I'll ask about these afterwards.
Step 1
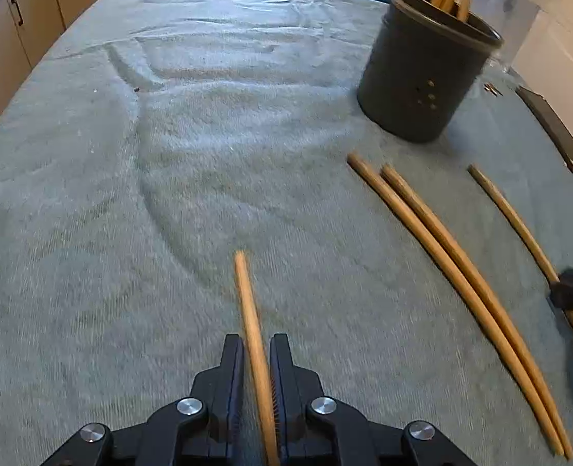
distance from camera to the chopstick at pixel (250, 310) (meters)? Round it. 0.13m or so.
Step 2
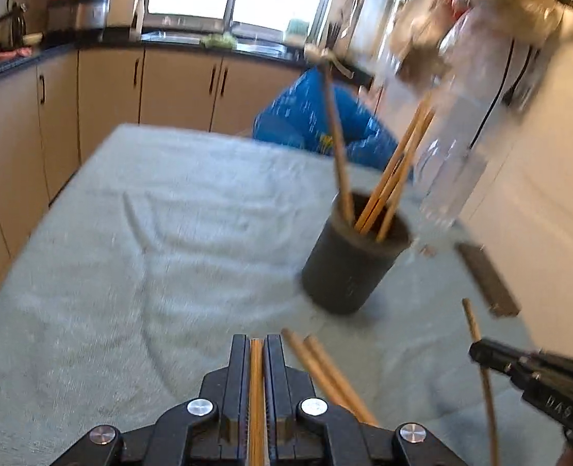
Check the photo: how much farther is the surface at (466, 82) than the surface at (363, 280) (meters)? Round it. 0.37m more distance.
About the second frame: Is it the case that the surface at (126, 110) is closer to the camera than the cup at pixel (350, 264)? No.
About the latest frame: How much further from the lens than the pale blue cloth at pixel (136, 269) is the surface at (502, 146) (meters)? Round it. Just about 0.35m.
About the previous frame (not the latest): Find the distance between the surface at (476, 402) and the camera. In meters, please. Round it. 0.12m, roughly.
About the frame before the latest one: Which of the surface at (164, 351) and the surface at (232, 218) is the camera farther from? The surface at (232, 218) is deeper.
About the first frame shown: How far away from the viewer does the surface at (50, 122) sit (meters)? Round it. It's roughly 0.18m from the lens.
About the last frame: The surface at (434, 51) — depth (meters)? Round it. Roughly 0.85m from the viewpoint.
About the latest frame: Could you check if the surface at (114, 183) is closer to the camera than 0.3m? No.
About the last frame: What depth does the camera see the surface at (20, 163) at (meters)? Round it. 0.89m, roughly.
